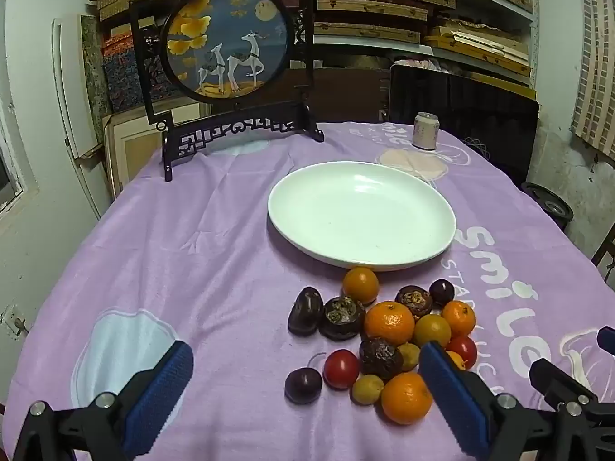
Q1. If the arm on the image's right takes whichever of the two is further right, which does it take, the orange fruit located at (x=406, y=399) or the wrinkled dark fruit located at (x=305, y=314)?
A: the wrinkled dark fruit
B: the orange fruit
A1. B

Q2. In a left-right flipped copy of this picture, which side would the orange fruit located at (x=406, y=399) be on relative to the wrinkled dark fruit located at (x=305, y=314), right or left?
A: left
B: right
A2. A

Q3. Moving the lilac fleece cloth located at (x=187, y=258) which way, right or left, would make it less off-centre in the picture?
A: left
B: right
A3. B

